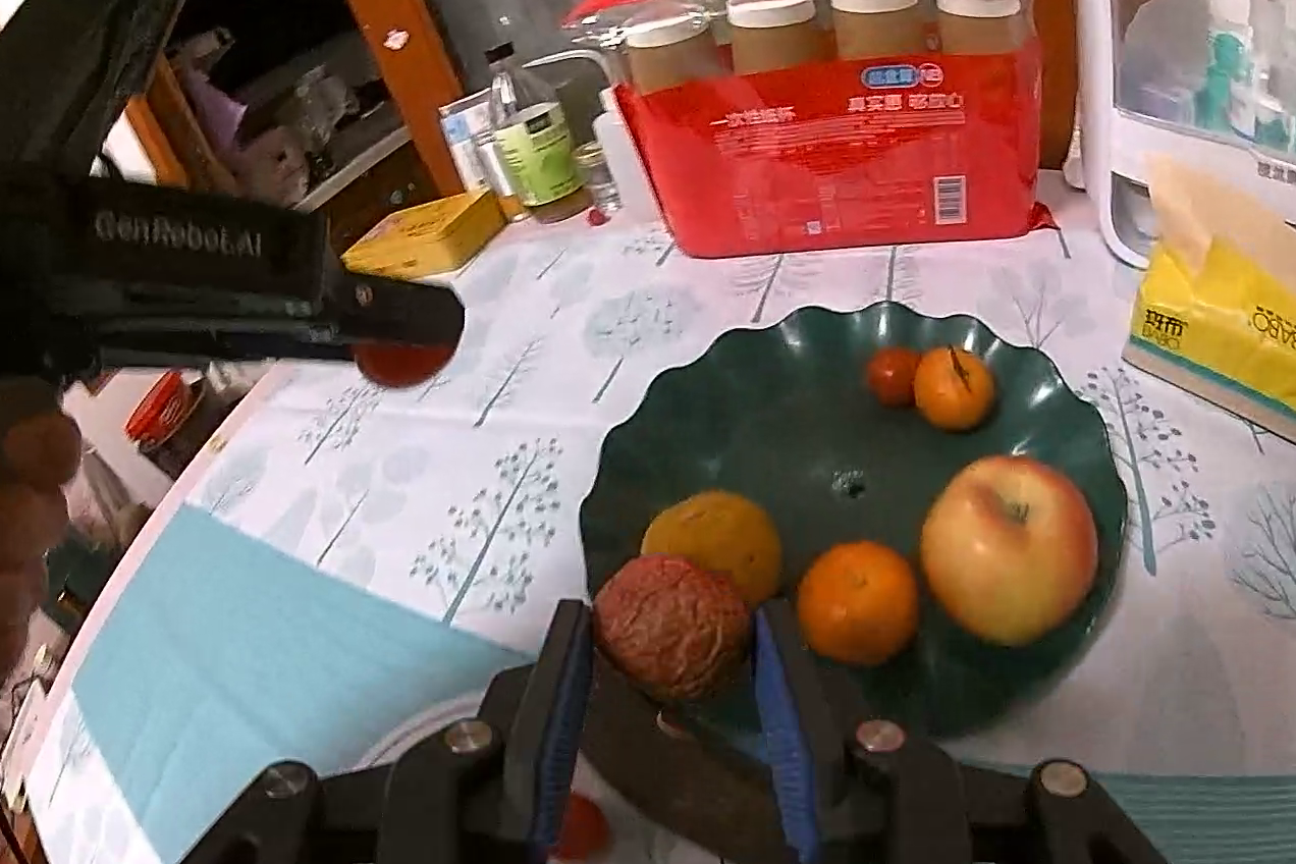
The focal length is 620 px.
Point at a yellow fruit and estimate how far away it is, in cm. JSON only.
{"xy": [713, 543], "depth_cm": 22.2}
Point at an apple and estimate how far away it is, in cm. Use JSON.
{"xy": [1012, 548], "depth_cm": 17.5}
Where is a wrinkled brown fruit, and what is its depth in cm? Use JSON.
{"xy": [676, 637], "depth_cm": 11.2}
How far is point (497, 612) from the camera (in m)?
0.29
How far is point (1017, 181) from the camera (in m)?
0.35
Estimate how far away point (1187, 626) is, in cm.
18.3
